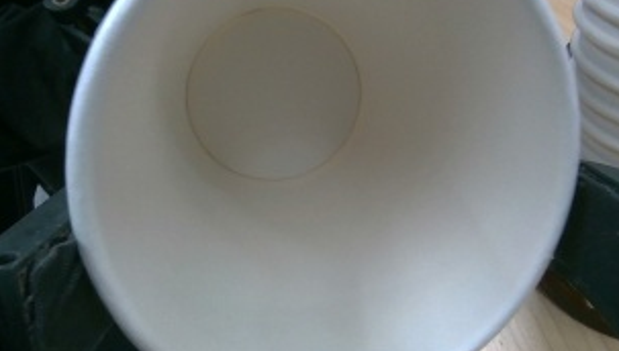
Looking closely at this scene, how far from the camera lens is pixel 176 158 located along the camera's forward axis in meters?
0.115

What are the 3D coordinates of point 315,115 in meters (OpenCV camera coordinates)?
(0.002, -0.020, 0.143)

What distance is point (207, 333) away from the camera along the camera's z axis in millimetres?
84

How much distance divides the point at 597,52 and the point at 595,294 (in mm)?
121

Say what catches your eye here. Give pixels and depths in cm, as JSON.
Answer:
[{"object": "cup", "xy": [291, 158], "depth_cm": 14.9}]

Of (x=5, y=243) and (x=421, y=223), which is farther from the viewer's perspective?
(x=421, y=223)

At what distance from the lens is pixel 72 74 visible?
32.8 cm

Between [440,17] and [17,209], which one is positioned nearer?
[440,17]

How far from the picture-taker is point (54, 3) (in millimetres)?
131

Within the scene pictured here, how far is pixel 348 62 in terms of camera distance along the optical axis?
133 mm

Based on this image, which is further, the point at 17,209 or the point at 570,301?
the point at 17,209

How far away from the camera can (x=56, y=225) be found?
0.067 metres

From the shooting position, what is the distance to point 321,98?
0.141 metres

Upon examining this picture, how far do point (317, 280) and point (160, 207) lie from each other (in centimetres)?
4.1

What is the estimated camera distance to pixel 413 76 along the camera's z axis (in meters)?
0.110

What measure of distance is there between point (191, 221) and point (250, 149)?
0.044 meters

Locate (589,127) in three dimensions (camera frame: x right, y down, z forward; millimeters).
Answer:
(116, -20, 182)

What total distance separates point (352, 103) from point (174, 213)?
0.068 metres
